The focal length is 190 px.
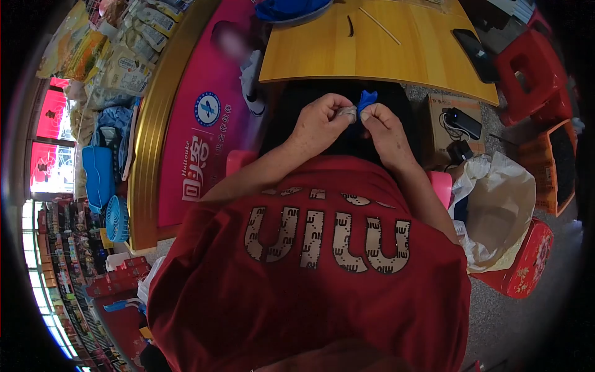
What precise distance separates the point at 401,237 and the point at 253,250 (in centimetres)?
14.1

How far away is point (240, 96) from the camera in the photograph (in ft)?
1.719

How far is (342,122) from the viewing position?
262mm

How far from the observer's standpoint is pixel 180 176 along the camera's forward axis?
1.267ft

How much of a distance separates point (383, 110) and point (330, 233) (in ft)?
0.640

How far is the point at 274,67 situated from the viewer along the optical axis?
1.332ft

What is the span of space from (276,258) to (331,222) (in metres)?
0.059

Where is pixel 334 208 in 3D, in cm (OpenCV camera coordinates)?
(3.4, 3.1, 18.0)

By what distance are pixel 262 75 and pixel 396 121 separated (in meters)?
0.336

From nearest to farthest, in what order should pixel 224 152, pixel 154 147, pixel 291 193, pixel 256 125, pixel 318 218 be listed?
pixel 318 218 < pixel 291 193 < pixel 154 147 < pixel 224 152 < pixel 256 125

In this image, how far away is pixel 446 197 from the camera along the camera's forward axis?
274 millimetres

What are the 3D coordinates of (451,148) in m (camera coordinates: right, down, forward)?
(0.565, -0.105, 0.537)

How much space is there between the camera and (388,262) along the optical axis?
0.144m

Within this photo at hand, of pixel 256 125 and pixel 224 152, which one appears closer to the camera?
pixel 224 152

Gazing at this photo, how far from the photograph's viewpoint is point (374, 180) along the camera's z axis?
0.814ft

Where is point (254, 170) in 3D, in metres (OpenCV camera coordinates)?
(-0.065, -0.010, 0.273)

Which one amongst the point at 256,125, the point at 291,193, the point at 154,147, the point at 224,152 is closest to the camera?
the point at 291,193

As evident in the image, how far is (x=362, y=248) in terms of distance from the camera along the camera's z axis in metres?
0.156

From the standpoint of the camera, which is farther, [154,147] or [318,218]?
[154,147]

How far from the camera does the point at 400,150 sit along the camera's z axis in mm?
236

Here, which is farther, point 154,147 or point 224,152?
point 224,152

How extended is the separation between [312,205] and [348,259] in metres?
0.062

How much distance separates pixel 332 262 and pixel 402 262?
2.59 inches
